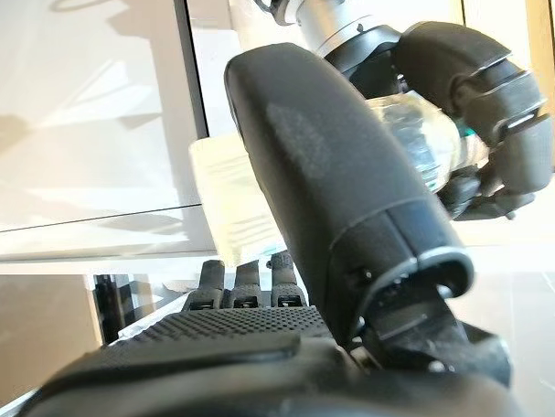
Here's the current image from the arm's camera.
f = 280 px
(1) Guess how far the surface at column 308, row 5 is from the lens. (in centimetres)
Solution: 19.5 centimetres.
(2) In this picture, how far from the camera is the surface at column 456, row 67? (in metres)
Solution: 0.138 metres.
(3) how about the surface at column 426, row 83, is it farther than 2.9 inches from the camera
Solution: yes
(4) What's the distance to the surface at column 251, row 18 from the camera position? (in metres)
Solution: About 0.280 metres.
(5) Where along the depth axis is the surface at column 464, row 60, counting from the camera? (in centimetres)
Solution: Approximately 13.3 centimetres.
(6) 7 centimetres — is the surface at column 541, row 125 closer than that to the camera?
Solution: no
